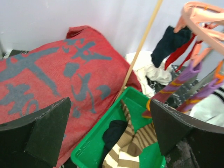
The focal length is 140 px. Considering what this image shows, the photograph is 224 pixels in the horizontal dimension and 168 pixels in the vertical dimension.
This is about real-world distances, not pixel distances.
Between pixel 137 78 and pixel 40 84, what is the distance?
1.388 feet

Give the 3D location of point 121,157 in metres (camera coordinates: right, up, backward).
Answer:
(0.027, -0.229, -0.431)

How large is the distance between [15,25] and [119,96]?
555 millimetres

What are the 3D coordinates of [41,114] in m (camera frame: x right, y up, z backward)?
(-0.050, -0.020, -0.096)

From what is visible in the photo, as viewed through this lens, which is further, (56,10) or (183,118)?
(56,10)

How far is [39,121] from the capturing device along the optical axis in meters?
0.09

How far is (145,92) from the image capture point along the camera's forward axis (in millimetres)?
658

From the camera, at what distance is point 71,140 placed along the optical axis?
0.41 metres

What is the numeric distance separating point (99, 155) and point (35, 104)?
25.4cm

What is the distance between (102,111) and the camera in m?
0.53

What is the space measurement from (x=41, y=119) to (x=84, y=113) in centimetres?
39.1

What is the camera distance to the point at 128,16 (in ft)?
2.16

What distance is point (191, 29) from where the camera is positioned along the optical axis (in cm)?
32.7

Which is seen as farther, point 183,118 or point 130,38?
point 130,38

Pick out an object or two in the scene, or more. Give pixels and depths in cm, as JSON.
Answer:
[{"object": "dark navy sock", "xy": [114, 133], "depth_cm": 48.7}]

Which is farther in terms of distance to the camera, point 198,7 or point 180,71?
point 180,71

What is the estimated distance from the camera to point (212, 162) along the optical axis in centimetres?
6.3

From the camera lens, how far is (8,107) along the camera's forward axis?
1.043ft
